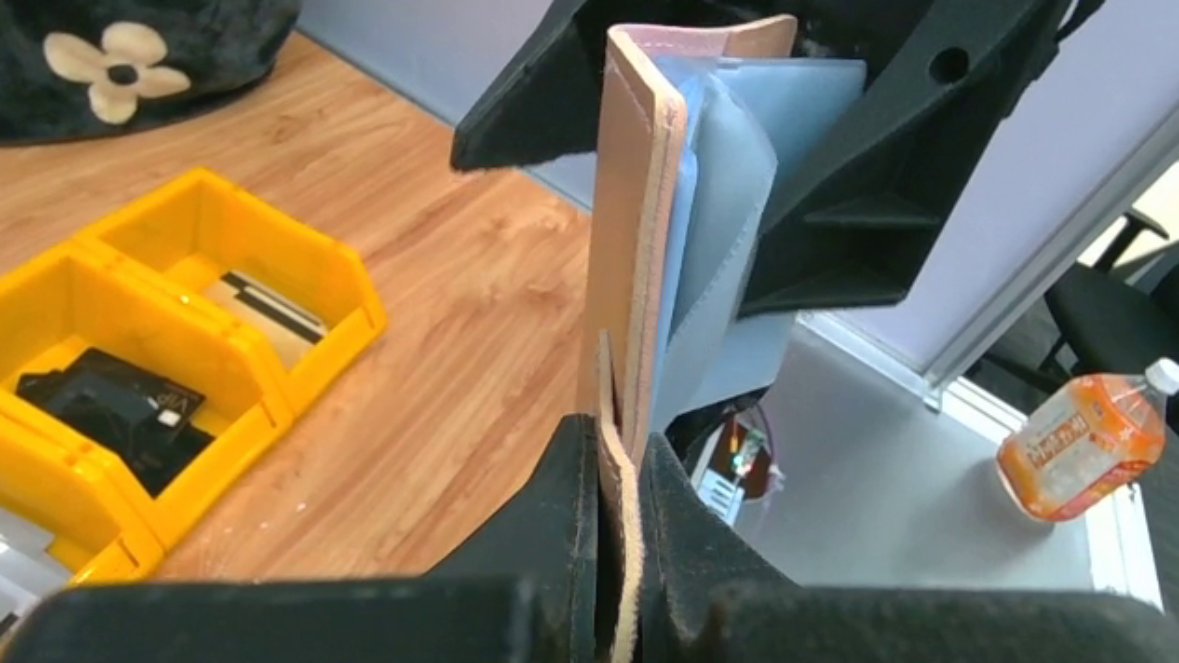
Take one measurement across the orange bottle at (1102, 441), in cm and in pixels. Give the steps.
True size ≈ 10.5 cm
Edges: (1063, 388), (1131, 479)
Size in the image = √((1131 - 1063)² + (479 - 388)²) = 114 px
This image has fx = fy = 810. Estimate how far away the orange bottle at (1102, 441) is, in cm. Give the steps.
Depth = focal length · true size / size in the image = 810 · 10.5 / 114 = 74.6 cm
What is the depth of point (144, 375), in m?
0.543
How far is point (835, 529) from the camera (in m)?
0.724
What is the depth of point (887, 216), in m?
0.194
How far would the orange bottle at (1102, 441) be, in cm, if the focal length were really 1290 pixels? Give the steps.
Depth = focal length · true size / size in the image = 1290 · 10.5 / 114 = 118.8 cm
